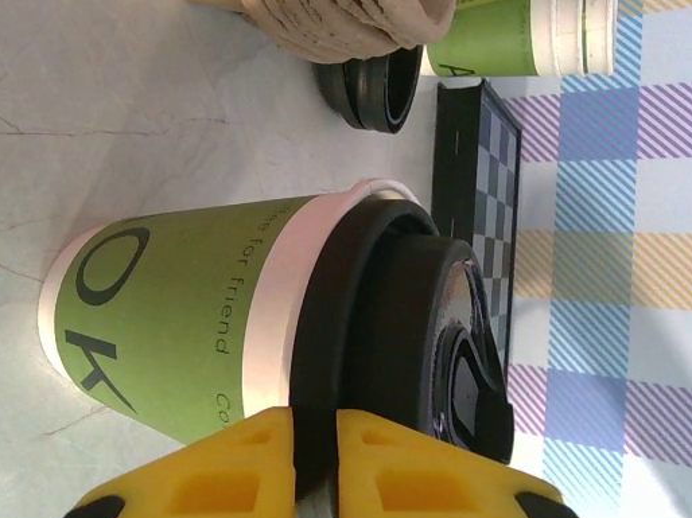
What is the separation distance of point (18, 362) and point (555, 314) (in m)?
0.647

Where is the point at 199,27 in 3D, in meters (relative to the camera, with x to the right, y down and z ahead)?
(-0.063, -0.100, 0.221)

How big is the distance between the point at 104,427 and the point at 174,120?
0.402ft

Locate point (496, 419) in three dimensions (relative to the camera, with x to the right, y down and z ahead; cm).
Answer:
(3.8, 4.1, 13.9)

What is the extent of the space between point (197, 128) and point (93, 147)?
53mm

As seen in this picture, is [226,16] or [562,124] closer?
[226,16]

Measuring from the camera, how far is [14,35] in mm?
152

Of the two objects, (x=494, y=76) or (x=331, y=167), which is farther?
(x=494, y=76)

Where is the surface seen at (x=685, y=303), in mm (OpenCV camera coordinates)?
(388, 50, 628)

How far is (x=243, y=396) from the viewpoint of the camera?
107 millimetres

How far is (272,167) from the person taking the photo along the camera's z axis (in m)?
0.274

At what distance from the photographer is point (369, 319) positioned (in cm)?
10.1

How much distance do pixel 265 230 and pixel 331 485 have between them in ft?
0.183

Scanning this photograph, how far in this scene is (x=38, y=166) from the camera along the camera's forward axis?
0.162 meters

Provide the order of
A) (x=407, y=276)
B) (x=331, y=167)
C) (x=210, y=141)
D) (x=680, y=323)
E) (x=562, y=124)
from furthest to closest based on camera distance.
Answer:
(x=562, y=124) > (x=680, y=323) > (x=331, y=167) > (x=210, y=141) > (x=407, y=276)

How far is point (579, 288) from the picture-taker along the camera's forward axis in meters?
0.679

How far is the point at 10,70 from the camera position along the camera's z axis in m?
0.151

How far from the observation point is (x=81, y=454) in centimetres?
18.4

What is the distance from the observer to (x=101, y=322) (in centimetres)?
14.1

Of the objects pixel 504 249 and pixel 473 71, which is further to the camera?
pixel 504 249

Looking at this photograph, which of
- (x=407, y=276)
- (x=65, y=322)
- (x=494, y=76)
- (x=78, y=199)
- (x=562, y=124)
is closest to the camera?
(x=407, y=276)

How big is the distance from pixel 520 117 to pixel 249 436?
712 mm

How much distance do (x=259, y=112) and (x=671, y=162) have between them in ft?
1.860
